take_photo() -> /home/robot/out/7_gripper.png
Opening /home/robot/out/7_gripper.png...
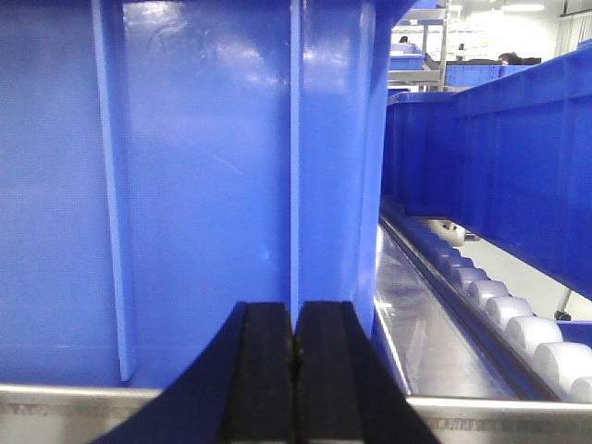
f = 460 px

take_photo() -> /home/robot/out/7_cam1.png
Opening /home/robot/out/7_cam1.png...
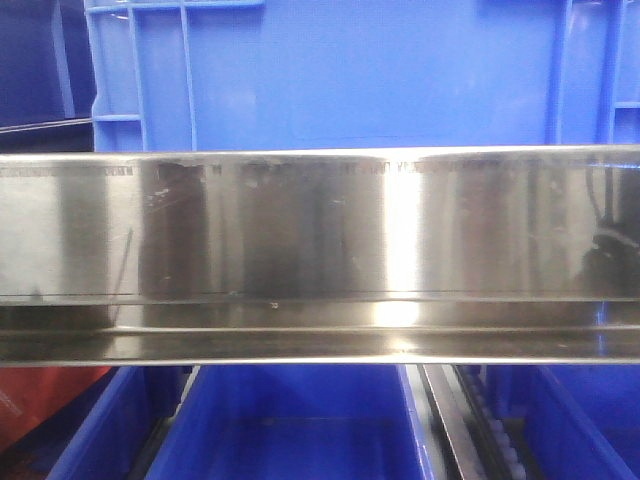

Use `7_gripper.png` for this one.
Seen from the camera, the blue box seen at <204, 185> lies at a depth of 18.9 centimeters.
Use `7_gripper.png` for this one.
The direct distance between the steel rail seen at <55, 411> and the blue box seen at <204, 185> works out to 11.9 centimeters.
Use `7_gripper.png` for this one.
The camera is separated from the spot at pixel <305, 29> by 16.7 centimeters.
